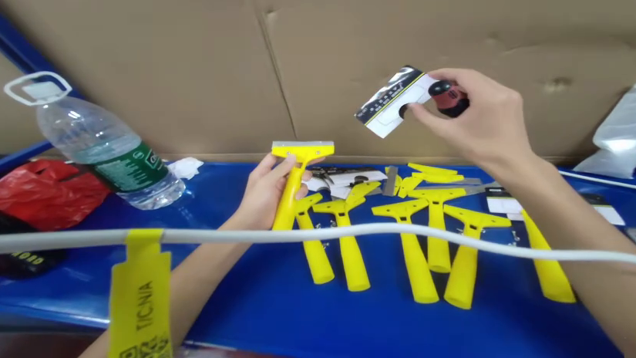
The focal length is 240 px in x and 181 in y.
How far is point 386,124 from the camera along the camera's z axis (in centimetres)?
30.0

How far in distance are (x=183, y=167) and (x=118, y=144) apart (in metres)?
0.21

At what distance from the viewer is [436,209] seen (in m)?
0.43

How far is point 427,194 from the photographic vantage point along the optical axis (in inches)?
18.01

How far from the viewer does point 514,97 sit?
20.4 centimetres

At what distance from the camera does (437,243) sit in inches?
15.06

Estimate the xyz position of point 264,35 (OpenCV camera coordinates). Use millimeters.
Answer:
(-83, -291, 332)

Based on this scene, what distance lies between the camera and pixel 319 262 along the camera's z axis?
0.38 metres

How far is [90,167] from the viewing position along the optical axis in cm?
42.1

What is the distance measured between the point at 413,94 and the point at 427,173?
11.56 inches

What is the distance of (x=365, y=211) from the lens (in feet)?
1.48

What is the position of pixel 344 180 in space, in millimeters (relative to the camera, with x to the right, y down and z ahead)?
(54, 1, 477)

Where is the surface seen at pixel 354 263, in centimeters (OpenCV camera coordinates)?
(5.2, 15.2, 37.5)

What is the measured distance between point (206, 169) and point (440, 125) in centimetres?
59.0

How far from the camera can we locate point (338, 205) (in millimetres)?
461

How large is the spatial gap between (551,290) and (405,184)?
0.852ft
